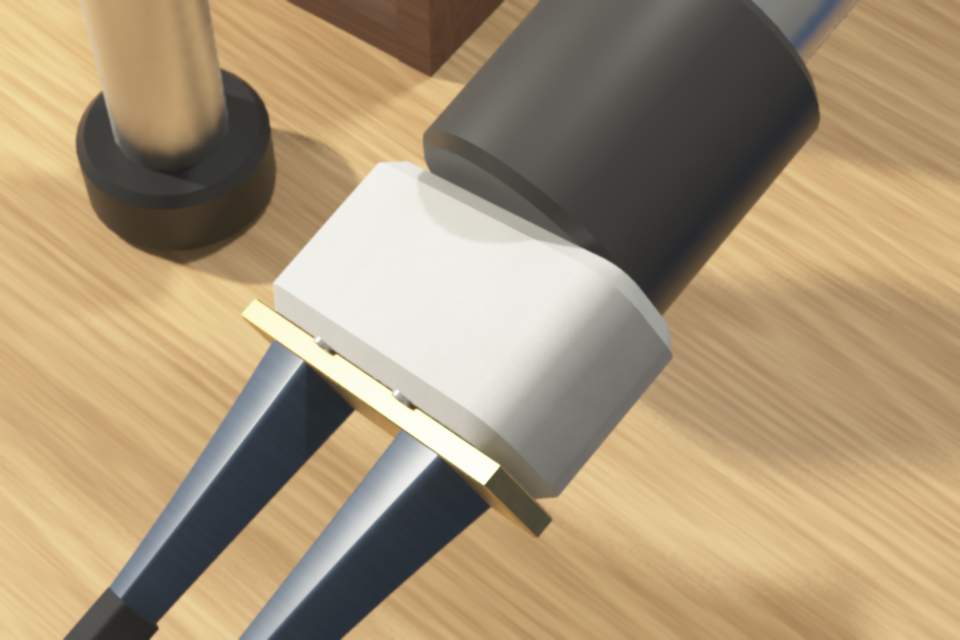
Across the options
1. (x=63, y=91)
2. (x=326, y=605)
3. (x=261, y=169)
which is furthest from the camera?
(x=63, y=91)

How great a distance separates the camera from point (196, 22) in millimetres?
669

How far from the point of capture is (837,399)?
702 millimetres

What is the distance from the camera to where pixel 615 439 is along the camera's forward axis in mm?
692

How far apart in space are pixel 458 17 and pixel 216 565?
272mm

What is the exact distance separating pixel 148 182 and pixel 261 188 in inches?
1.88

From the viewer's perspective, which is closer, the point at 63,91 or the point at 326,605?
the point at 326,605

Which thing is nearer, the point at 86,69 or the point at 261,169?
the point at 261,169

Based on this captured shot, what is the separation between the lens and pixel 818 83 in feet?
2.612

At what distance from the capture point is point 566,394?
380 millimetres

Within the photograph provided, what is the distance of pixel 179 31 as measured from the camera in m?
0.665

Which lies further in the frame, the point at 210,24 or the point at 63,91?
the point at 63,91

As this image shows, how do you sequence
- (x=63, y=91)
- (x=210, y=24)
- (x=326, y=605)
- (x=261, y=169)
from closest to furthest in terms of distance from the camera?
(x=326, y=605) < (x=210, y=24) < (x=261, y=169) < (x=63, y=91)

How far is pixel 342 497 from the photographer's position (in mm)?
677

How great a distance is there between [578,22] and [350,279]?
0.262 feet

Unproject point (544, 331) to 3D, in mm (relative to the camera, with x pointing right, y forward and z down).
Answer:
(14, 380, 2)

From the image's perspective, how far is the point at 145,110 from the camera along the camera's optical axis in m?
0.693

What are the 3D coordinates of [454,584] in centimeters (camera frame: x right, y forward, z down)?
(-0.9, 65.6, 9.6)

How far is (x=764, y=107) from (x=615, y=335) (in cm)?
6.6

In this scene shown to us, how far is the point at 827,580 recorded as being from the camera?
65.8cm

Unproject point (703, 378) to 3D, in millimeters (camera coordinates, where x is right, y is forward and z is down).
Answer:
(88, 707, 23)

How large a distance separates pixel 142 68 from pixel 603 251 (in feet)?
1.073

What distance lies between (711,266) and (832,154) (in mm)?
82
